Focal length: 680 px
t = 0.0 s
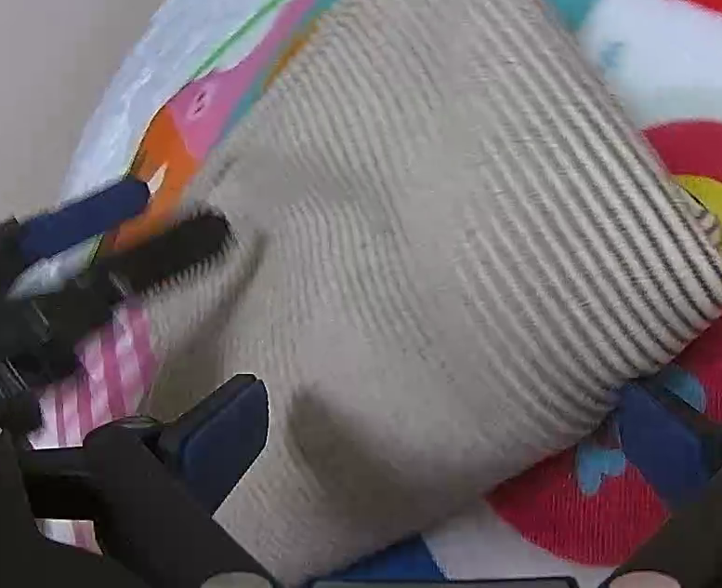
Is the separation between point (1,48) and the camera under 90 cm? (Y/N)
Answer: N
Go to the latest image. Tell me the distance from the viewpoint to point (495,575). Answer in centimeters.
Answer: Approx. 18.3 cm
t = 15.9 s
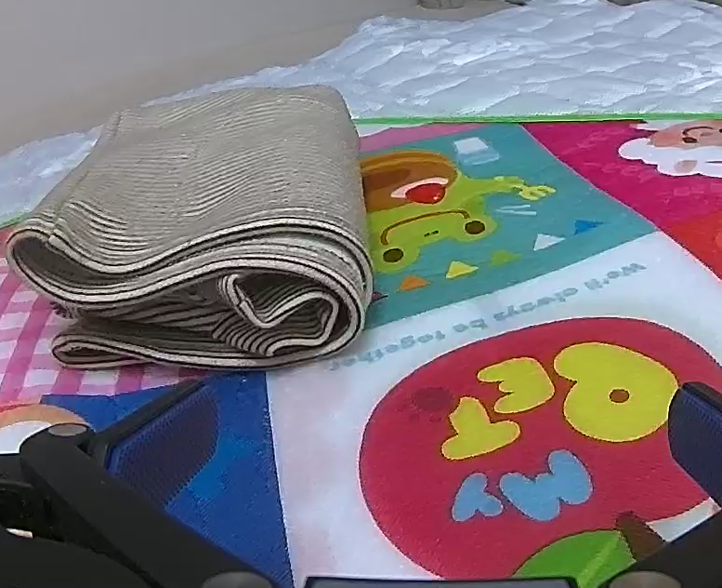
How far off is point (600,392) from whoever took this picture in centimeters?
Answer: Approx. 23.0 cm
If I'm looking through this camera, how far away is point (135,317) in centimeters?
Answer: Approx. 28.7 cm
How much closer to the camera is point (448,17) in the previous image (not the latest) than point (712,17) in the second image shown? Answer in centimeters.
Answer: 50.2 cm
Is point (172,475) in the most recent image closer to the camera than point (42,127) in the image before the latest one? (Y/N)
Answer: Y
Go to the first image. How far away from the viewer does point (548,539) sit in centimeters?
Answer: Approx. 17.5 cm
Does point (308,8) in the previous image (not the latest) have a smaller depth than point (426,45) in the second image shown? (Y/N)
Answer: Y
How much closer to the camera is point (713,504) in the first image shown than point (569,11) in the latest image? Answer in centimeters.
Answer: 70.0 cm
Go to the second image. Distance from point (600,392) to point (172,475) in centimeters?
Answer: Approx. 16.4 cm
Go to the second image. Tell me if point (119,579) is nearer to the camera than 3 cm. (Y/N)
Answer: N
